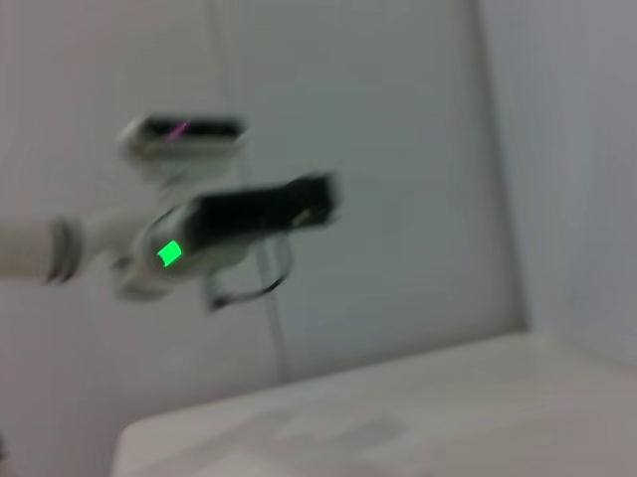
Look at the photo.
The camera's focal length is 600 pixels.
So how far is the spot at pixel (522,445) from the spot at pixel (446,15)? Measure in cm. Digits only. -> 55.7
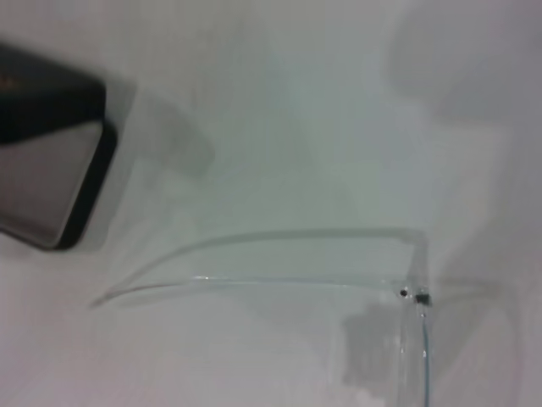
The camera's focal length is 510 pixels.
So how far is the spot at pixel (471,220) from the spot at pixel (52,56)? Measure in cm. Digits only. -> 22.3
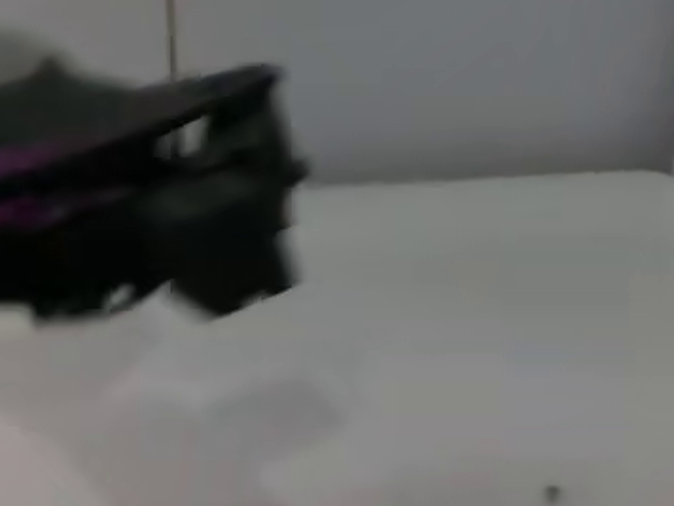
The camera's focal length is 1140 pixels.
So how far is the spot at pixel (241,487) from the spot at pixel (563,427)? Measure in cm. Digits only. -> 17.7
